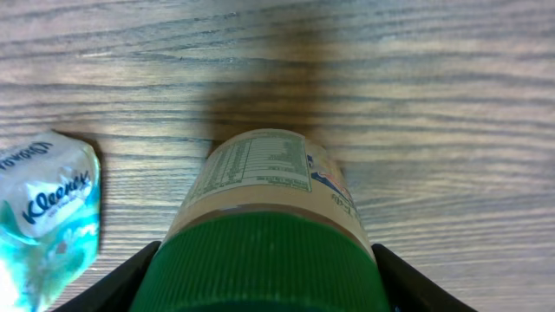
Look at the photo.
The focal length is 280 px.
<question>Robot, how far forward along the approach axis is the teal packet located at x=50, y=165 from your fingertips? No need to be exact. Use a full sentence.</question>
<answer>Depth-wise, along the approach, the teal packet located at x=50, y=165 lies in front of the fingers by 2 centimeters.</answer>
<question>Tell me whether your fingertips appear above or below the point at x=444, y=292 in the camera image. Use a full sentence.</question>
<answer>In the camera image, the fingertips are above the point at x=444, y=292.</answer>
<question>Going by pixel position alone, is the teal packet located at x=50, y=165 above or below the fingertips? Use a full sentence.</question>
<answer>The teal packet located at x=50, y=165 appears above the fingertips in the photo.</answer>
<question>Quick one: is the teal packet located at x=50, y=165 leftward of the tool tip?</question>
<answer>yep</answer>
